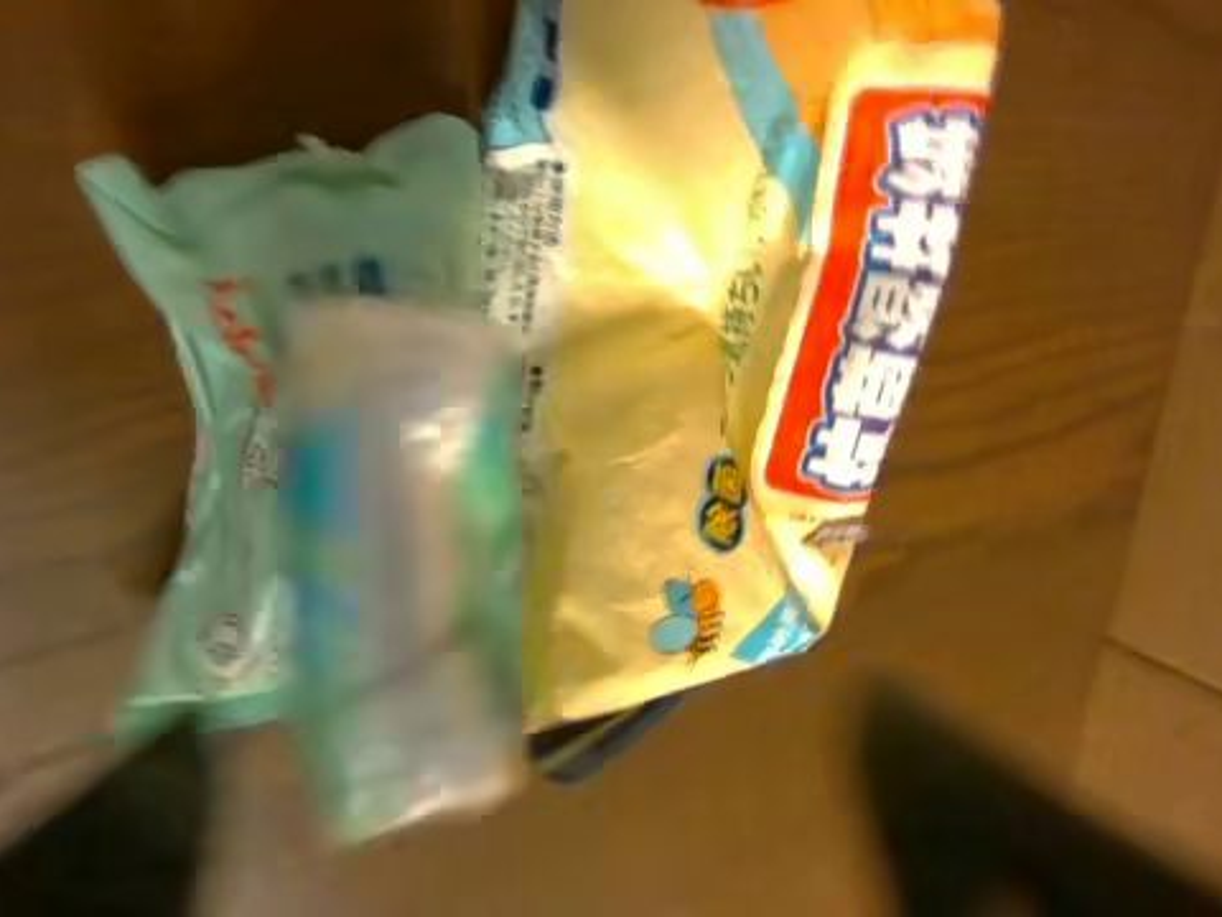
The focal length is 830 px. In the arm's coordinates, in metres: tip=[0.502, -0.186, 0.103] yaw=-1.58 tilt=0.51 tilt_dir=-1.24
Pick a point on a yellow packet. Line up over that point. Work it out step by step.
Yellow packet: at (734, 141)
Going straight down, the gripper lands at: (416, 644)
Gap right in the picture ≈ 0.071 m
Gap up in the picture ≈ 0.075 m
Picture right, in the arm's axes = (cos(yaw), sin(yaw)) = (cos(-1.58), sin(-1.58)) = (-0.009, -1.000)
Picture up, in the arm's axes = (-sin(yaw), cos(yaw)) = (1.000, -0.009)
Move = gap right × picture right + gap up × picture up = 0.071 × (-0.009, -1.000) + 0.075 × (1.000, -0.009) = (0.074, -0.072) m
New position = tip + move = (0.502, -0.186) + (0.074, -0.072) = (0.576, -0.258) m
Distance to move = √(0.074² + (-0.072)²) = 0.103 m
Already lined up (within 0.02 m)? 0.103 ≥ 0.02, so no
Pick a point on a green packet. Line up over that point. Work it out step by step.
Green packet: at (309, 225)
Going straight down, the gripper lands at: (416, 644)
Gap right in the picture ≈ 0.004 m
Gap up in the picture ≈ 0.059 m
Picture right, in the arm's axes = (cos(yaw), sin(yaw)) = (cos(-1.58), sin(-1.58)) = (-0.009, -1.000)
Picture up, in the arm's axes = (-sin(yaw), cos(yaw)) = (1.000, -0.009)
Move = gap right × picture right + gap up × picture up = 0.004 × (-0.009, -1.000) + 0.059 × (1.000, -0.009) = (0.059, -0.005) m
New position = tip + move = (0.502, -0.186) + (0.059, -0.005) = (0.561, -0.191) m
Distance to move = √(0.059² + (-0.005)²) = 0.059 m
Already lined up (within 0.02 m)? 0.059 ≥ 0.02, so no
